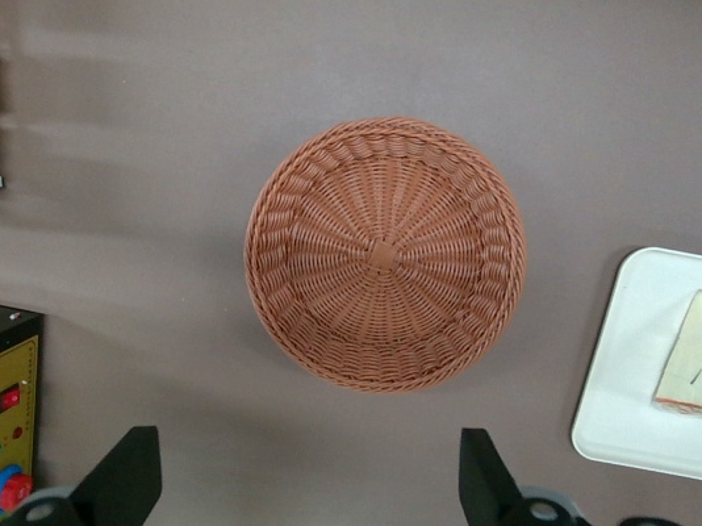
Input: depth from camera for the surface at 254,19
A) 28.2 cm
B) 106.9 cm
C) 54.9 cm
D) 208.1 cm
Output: C)
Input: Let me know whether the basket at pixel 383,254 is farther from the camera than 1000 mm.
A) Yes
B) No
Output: B)
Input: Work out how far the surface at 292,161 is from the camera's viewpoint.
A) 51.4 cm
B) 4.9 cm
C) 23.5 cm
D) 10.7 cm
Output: A)
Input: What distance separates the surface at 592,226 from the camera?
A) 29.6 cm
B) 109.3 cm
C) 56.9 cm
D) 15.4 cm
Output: C)
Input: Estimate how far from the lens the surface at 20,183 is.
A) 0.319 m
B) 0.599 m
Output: B)
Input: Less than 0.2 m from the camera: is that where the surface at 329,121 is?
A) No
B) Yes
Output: A)
